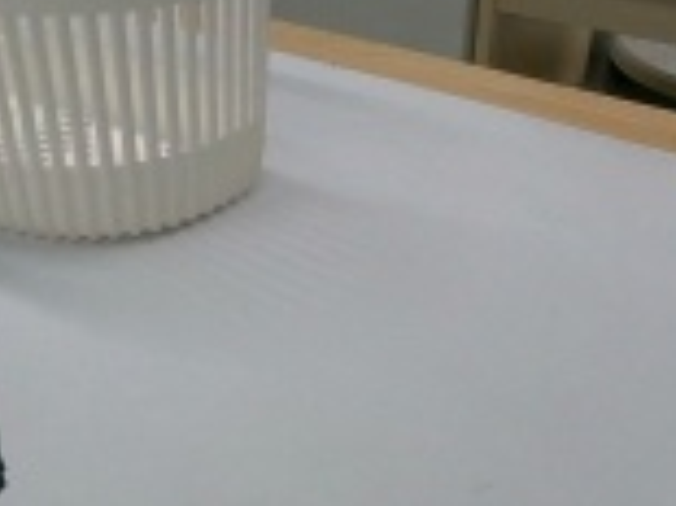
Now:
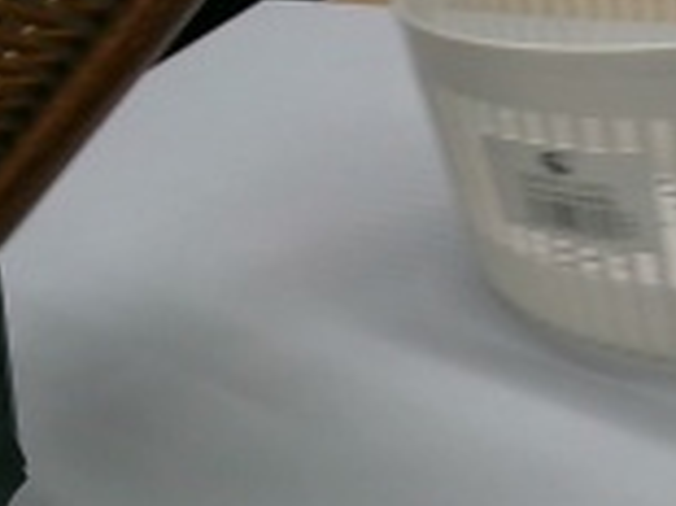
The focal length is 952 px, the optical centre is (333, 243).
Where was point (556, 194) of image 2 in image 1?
out of view
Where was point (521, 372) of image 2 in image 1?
out of view
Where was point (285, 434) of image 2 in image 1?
out of view
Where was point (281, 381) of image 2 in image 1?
out of view
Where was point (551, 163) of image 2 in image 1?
out of view
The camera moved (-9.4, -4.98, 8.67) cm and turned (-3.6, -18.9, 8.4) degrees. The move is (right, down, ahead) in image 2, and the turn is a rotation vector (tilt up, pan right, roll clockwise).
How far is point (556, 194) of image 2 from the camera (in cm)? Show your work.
In image 1: out of view, so can't triangulate
Estimated depth ~ 24.1 cm
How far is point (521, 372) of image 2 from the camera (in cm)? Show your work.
In image 1: out of view, so can't triangulate
Estimated depth ~ 27.7 cm
